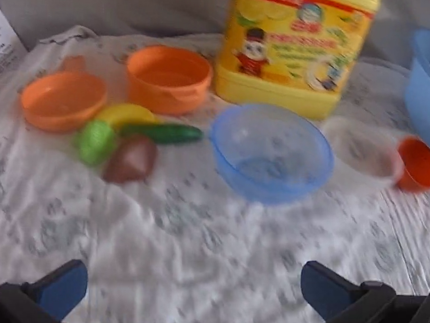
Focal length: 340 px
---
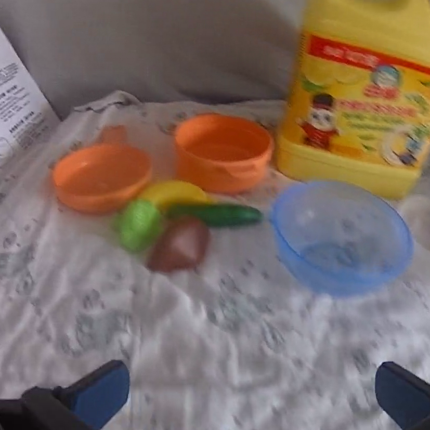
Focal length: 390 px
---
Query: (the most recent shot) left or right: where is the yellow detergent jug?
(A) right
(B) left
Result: A
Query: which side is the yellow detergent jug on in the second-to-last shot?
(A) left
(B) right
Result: B
